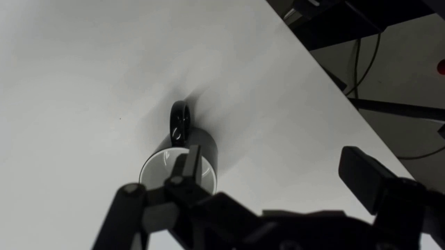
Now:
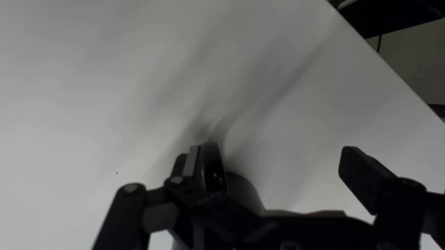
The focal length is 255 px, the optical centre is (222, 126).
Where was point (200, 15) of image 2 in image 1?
[188, 15]
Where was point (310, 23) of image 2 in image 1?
[264, 28]
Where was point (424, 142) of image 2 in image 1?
[341, 122]
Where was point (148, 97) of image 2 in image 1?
[148, 68]
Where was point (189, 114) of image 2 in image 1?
[175, 83]
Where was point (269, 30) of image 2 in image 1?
[235, 30]
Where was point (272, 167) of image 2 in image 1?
[229, 127]
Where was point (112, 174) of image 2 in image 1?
[118, 119]
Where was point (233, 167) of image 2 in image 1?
[202, 124]
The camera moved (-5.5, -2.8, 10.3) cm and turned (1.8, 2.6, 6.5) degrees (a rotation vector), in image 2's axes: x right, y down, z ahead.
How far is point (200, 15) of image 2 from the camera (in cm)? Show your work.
Match in image 1: (188, 15)
Lens distortion: small
With the camera's turn undone = (188, 15) rotated by (-1.8, -2.6, -6.5) degrees = (165, 29)
Shift in x = 165 - 200 = -35 px
Pixels from centre = 165 - 222 = -57 px
Depth = (focal length * move right - pixels from centre * move ahead) / shift = (255 * (-5.5) - (-57) * 10.3) / (-35) = (-1402.5 - (-587.1)) / (-35) = -815.4 / (-35) = 23.3 cm
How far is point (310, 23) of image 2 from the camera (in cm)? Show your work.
Match in image 1: (264, 28)
Lens distortion: small
With the camera's turn undone = (264, 28) rotated by (-1.8, -2.6, -6.5) degrees = (241, 34)
Shift in x = 241 - 310 = -69 px
Pixels from centre = 241 - 222 = 19 px
Depth = (focal length * move right - pixels from centre * move ahead) / shift = (255 * (-5.5) - 19 * 10.3) / (-69) = (-1402.5 - 195.7) / (-69) = -1598.2 / (-69) = 23.2 cm
